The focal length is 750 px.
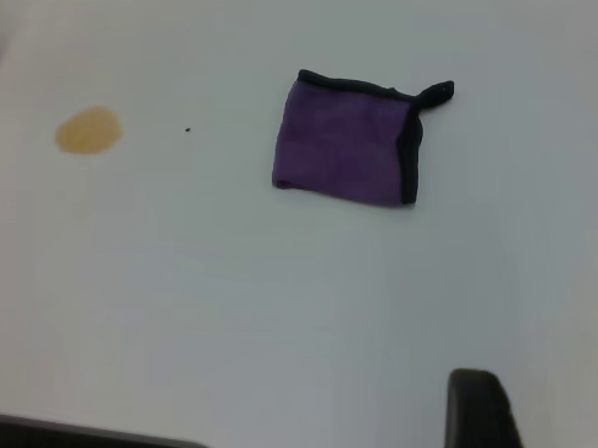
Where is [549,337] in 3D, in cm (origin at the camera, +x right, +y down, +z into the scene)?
(16.9, 7.7, 50.4)

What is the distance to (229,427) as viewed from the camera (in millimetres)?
475

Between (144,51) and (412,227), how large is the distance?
0.920 ft

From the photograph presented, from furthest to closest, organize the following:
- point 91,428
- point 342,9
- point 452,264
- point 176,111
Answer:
1. point 342,9
2. point 176,111
3. point 452,264
4. point 91,428

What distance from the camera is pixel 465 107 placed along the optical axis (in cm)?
61.3

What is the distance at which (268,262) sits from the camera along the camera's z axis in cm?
53.7

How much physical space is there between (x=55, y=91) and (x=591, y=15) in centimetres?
47.1

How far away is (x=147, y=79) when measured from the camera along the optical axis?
63.1 centimetres

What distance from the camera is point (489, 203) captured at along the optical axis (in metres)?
0.563

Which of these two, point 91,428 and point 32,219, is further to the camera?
point 32,219

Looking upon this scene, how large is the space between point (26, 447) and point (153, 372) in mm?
86

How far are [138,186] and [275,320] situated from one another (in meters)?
0.154

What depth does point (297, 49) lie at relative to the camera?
25.55 inches

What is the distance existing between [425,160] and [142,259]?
0.228 m

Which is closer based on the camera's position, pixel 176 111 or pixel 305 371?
pixel 305 371

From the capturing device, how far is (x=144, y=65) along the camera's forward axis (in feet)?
2.096

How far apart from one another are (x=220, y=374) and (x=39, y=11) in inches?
15.05

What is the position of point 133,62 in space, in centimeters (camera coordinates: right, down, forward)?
(-14.0, -13.7, 64.1)

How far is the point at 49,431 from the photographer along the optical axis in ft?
1.558

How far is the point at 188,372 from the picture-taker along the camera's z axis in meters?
0.494

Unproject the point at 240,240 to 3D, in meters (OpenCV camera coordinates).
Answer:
(-0.043, 0.012, 0.547)

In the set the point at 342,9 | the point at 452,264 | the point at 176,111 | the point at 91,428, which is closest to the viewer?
the point at 91,428

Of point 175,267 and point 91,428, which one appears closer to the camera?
point 91,428
